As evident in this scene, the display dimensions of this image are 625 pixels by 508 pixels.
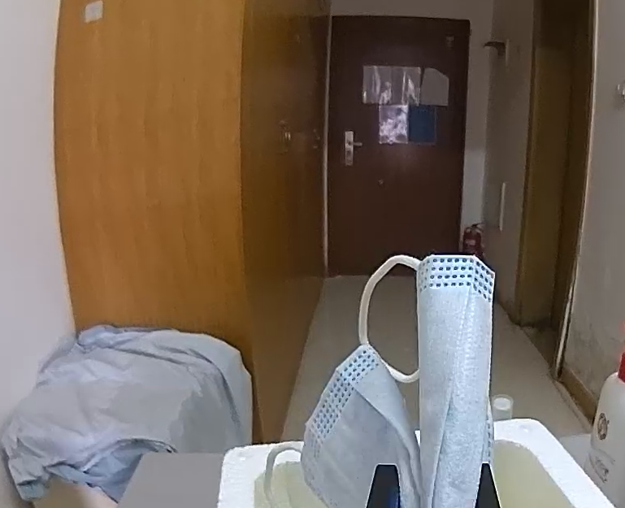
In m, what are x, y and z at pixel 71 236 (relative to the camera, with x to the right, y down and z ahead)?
(-0.739, -0.084, 1.408)

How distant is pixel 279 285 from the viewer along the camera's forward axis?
1924mm

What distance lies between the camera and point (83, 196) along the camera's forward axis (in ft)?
4.52

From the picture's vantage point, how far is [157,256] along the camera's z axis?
4.578ft

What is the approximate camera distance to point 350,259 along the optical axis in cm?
394.6

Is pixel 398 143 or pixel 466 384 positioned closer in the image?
pixel 466 384

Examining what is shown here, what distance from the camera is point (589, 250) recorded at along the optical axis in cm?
184.5

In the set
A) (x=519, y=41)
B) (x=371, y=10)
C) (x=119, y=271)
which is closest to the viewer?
(x=119, y=271)

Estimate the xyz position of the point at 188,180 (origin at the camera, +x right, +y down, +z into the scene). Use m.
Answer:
(-0.342, -0.208, 1.338)

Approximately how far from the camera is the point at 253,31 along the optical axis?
1.35 metres

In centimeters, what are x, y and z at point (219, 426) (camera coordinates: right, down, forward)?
(-25.0, 42.5, 121.7)

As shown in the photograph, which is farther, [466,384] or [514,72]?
[514,72]

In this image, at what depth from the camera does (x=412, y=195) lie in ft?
12.45

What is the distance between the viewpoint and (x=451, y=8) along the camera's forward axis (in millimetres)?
3452

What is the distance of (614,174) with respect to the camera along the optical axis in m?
1.62

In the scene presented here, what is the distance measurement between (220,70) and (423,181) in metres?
2.73

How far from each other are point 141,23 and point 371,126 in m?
2.65

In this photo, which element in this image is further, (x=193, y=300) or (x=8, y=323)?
(x=193, y=300)

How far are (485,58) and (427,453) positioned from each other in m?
3.94

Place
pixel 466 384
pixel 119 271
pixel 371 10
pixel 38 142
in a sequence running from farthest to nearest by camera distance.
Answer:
1. pixel 371 10
2. pixel 119 271
3. pixel 38 142
4. pixel 466 384

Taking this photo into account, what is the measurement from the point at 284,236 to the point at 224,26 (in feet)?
3.27

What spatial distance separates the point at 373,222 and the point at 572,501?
371.4cm

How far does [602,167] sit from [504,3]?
6.538ft
